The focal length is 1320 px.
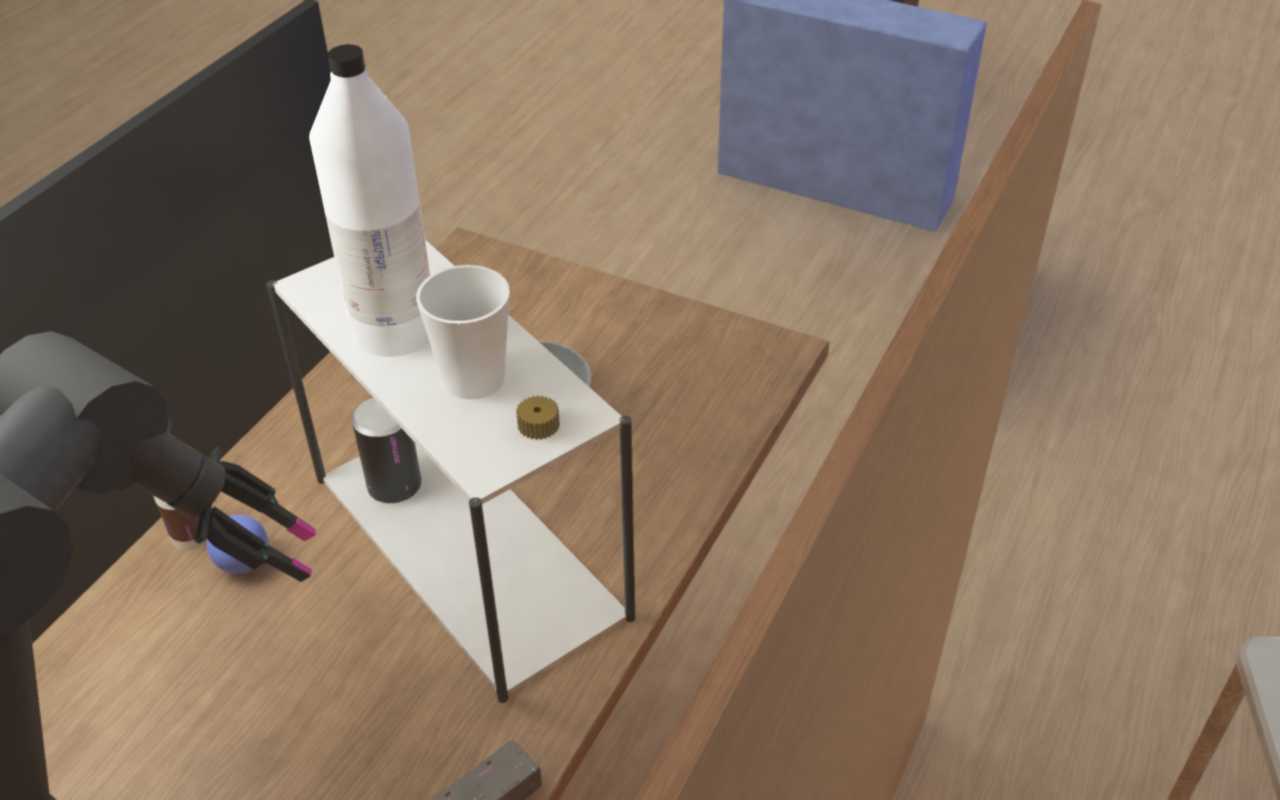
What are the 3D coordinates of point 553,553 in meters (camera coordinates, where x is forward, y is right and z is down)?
(1.518, -0.099, 0.176)

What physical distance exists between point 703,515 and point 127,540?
83.7 centimetres

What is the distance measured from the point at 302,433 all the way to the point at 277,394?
405mm

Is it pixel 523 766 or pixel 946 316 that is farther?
pixel 523 766

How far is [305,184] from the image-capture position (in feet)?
6.417

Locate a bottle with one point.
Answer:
(371,208)

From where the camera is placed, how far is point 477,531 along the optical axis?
119.4cm

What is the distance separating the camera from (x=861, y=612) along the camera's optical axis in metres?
1.128

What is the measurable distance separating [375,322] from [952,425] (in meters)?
0.576

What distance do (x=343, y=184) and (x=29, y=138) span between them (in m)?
2.854

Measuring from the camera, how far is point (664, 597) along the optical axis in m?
1.480

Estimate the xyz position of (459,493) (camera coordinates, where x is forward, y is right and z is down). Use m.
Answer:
(1.588, -0.217, 0.112)

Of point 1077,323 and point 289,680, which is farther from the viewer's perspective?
point 1077,323

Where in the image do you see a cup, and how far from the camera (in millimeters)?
(469, 342), 1211 millimeters

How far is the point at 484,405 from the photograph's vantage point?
4.155ft

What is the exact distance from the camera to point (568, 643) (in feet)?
4.678

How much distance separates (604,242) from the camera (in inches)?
127.49

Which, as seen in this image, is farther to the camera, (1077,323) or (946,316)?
(1077,323)

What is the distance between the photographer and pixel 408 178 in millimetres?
1208
